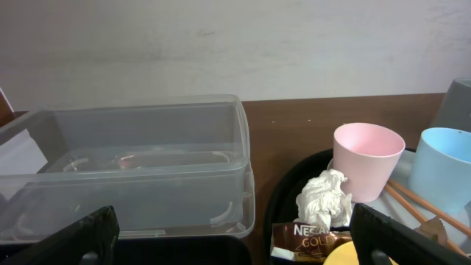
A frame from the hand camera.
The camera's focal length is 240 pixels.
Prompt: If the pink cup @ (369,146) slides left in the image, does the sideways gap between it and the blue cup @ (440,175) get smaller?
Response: no

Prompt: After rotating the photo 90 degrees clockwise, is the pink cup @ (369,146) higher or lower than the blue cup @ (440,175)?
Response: higher

